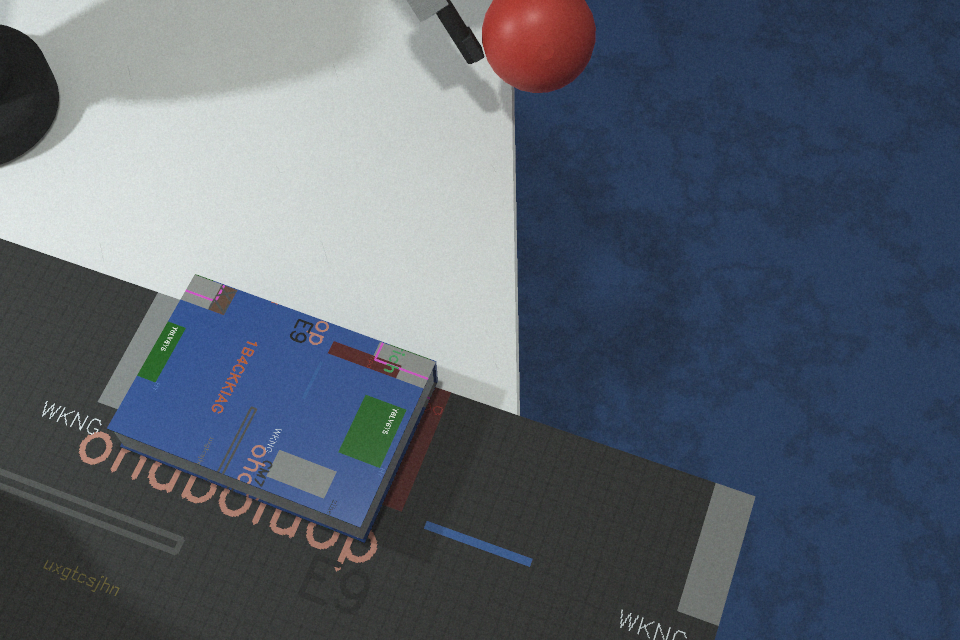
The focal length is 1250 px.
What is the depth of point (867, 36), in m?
1.955
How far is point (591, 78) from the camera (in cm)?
192.0
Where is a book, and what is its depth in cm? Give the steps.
Pixel: (277, 406)
Opposite edges: (150, 353), (404, 453)
Size in the image = sqrt((404 - 150)^2 + (453 - 353)^2) = 273 px
Actual size ≈ 17.6 cm
Distance from the camera = focal length * actual size / size in the image = 1250 * 17.6 / 273 = 80.6 cm
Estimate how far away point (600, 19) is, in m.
1.972
